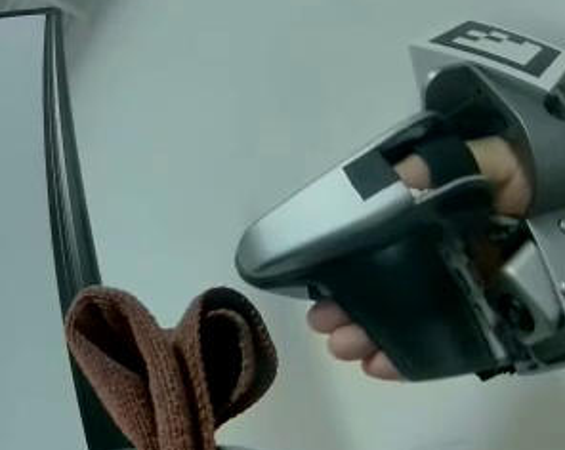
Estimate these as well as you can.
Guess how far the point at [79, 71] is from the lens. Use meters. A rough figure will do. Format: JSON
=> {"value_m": 1.13}
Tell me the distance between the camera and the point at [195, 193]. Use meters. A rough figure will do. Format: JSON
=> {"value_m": 0.57}
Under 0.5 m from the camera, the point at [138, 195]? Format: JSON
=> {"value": false}
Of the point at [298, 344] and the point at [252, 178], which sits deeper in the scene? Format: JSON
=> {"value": "point at [252, 178]"}
